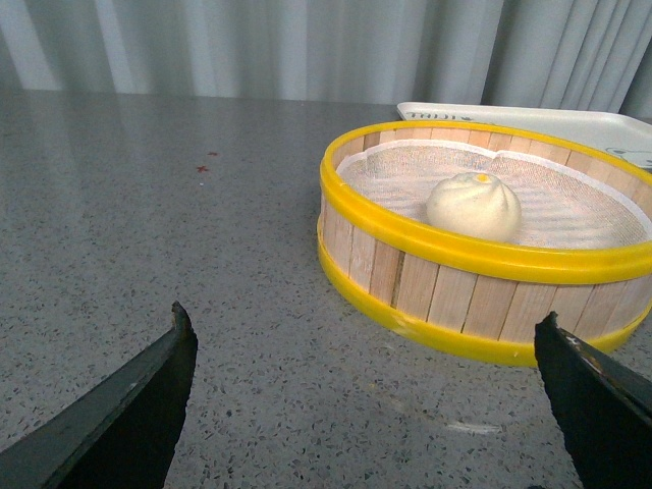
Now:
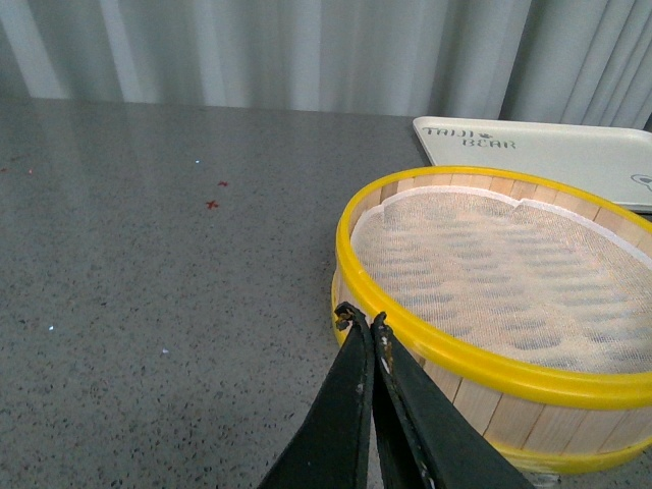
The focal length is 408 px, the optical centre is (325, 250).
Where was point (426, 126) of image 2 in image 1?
[410, 111]
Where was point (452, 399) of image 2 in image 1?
[432, 292]
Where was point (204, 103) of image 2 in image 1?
[194, 93]
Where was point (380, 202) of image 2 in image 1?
[363, 150]
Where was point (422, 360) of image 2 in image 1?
[401, 254]
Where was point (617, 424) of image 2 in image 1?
[585, 306]
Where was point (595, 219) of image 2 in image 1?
[567, 163]
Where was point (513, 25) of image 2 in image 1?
[490, 15]
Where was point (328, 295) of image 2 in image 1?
[314, 236]
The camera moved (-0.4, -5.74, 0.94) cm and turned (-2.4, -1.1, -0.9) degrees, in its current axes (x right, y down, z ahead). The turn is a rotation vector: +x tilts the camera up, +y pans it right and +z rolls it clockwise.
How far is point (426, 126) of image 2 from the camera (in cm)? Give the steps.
Same point in image 1: (410, 111)
Lens distortion: small
With the camera's turn undone = (410, 111) rotated by (2.4, 1.1, 0.9) degrees = (422, 92)
Shift in y = 92 − 126 = -34 px
Pixels from centre = 92 − 250 = -158 px
Depth = (focal length × move down − pixels from centre × move ahead) / shift = (408 × (-5.74) − (-158) × 0.94) / (-34) = (-2341.92 − (-148.52)) / (-34) = -2193.4 / (-34) = 64.5 cm
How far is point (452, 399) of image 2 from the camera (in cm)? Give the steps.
Same point in image 1: (432, 292)
Lens distortion: small
With the camera's turn undone = (432, 292) rotated by (2.4, 1.1, 0.9) degrees = (439, 277)
Shift in y = 277 − 399 = -122 px
Pixels from centre = 277 − 250 = 27 px
Depth = (focal length × move down − pixels from centre × move ahead) / shift = (408 × (-5.74) − 27 × 0.94) / (-122) = (-2341.92 − 25.38) / (-122) = -2367.3 / (-122) = 19.4 cm
